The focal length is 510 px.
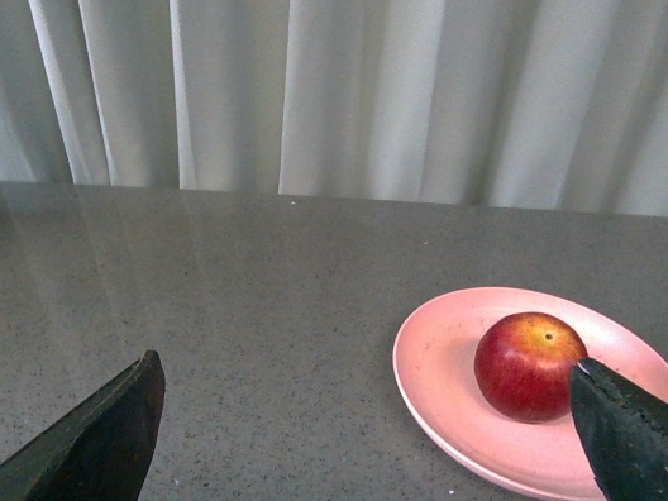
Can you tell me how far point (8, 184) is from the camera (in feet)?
2.586

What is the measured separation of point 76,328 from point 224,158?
0.351m

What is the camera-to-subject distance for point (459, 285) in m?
0.555

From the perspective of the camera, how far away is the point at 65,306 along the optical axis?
1.666 feet

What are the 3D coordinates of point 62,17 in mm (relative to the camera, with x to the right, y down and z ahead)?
(-347, -299, 638)

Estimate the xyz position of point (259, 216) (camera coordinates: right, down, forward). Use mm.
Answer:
(-102, -46, 692)

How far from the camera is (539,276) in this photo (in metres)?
0.575

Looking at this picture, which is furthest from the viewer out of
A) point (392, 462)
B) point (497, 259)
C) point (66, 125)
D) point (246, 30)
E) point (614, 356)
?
point (66, 125)

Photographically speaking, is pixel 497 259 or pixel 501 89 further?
pixel 501 89

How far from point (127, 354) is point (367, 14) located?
0.492 meters

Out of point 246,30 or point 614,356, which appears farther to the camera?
point 246,30

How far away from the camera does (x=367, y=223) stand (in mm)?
680

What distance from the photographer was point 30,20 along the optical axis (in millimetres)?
675

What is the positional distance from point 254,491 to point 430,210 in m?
0.483

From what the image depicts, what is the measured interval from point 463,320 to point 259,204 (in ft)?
1.189

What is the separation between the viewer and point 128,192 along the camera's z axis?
76.0 cm

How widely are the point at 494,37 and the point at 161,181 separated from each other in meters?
0.515

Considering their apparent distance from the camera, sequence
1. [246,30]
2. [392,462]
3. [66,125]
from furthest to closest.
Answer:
[66,125] → [246,30] → [392,462]

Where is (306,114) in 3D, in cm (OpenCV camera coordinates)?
(-3.7, -18.4, 68.8)

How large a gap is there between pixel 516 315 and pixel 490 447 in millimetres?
99

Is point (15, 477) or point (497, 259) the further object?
point (497, 259)

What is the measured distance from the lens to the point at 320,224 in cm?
67.5

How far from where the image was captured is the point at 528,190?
0.720 metres
